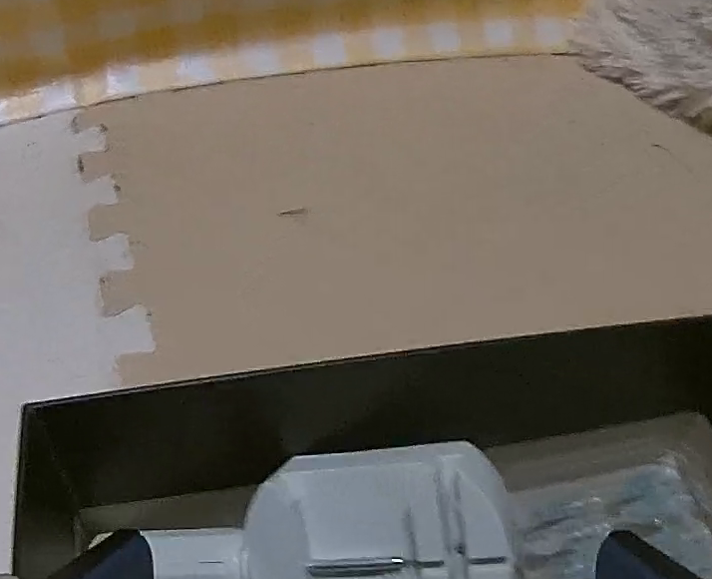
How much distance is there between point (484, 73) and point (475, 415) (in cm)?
30.3

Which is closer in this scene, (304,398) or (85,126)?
(304,398)

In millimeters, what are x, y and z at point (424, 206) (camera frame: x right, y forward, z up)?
(31, 336, 38)

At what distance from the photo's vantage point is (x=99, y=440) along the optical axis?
0.167 metres

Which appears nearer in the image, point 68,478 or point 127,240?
point 68,478

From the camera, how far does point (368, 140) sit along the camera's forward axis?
375mm

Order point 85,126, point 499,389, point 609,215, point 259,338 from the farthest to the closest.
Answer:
1. point 85,126
2. point 609,215
3. point 259,338
4. point 499,389

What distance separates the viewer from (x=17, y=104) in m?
0.377

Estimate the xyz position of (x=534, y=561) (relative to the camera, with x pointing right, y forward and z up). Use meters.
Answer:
(0.051, 0.200, -0.077)

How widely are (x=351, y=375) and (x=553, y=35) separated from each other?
38.1 cm

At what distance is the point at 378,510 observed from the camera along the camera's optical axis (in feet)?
0.546

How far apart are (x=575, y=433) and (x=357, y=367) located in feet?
0.269

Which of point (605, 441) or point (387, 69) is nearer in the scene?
point (605, 441)

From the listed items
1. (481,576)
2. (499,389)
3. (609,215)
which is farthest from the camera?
(609,215)

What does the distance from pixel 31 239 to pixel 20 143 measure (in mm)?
86

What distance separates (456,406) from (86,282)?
169 mm

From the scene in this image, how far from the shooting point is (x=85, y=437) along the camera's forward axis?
165 mm

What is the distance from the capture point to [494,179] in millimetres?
356

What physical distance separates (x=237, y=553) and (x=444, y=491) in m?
0.051

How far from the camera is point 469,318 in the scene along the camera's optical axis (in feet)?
0.934

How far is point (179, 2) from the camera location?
374 millimetres

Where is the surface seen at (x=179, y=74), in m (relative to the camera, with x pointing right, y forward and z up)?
(-0.100, 0.405, 0.123)

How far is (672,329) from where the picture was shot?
192 mm
